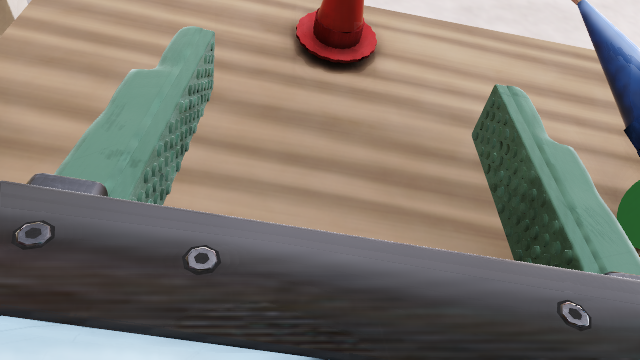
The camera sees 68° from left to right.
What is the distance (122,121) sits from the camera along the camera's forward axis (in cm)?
9.9

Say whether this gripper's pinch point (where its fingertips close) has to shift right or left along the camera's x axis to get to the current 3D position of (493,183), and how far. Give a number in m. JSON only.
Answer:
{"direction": "right", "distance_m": 0.039}

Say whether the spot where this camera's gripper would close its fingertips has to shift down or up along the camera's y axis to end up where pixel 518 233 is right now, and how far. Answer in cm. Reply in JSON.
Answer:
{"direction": "down", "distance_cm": 4.3}

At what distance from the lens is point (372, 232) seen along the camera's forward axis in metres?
0.422

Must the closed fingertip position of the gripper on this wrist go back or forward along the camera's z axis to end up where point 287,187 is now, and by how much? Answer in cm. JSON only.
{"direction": "forward", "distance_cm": 28.8}

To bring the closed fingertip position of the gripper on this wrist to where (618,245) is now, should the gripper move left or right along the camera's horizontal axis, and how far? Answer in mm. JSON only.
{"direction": "right", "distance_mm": 51}

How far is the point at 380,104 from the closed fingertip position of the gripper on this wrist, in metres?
0.386

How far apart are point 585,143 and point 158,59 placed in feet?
1.592

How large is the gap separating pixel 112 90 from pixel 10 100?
0.295 feet

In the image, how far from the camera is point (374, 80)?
55.1 centimetres

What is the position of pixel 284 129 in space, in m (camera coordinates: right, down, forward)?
(-0.036, -0.051, 0.482)

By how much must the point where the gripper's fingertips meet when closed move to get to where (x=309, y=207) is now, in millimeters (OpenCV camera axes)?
(-19, 54, 279)

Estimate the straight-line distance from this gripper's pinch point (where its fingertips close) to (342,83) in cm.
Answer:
39.7

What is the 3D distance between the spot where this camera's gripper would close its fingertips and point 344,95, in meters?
0.383

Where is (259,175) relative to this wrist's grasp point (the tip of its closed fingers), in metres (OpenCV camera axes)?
(-0.066, 0.025, 0.292)

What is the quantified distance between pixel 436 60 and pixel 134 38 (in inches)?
14.07

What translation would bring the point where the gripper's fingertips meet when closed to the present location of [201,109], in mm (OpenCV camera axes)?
(-44, 9, -13)

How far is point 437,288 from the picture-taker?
0.064m

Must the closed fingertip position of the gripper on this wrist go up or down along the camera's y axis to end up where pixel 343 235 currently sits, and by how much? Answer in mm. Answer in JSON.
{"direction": "down", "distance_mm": 38}

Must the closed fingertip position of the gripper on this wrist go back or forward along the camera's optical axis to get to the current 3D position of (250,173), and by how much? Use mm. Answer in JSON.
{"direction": "forward", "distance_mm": 292}
